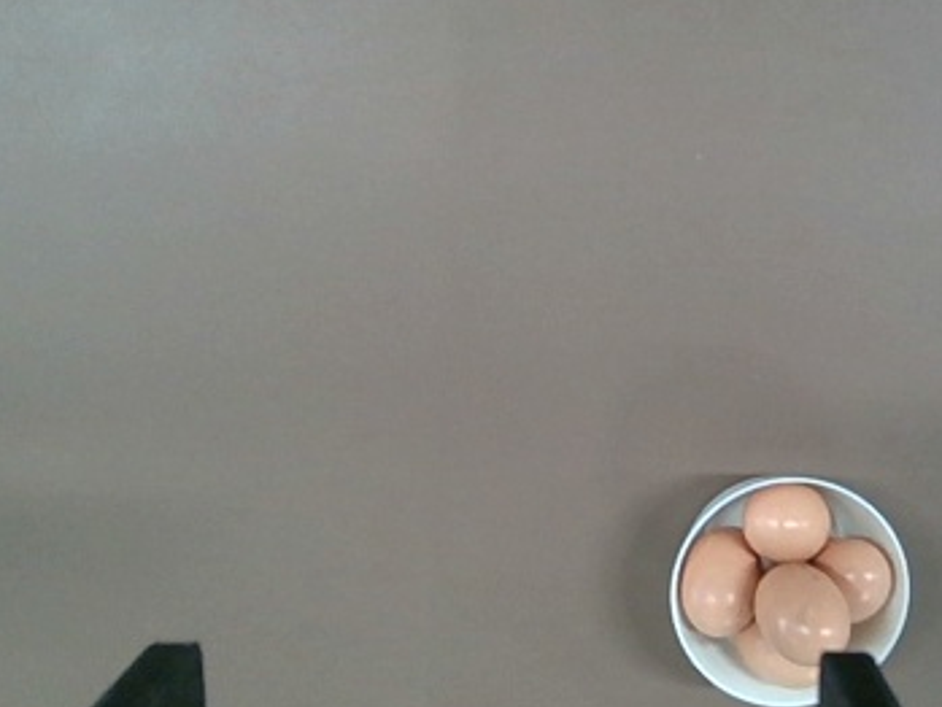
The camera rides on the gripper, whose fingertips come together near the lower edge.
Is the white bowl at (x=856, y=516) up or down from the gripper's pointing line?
Down
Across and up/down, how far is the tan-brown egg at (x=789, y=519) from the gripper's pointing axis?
111mm to the right, then 90mm down
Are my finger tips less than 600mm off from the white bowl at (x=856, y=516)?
Yes
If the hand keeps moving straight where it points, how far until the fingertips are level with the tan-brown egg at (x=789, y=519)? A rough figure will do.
Approx. 335mm
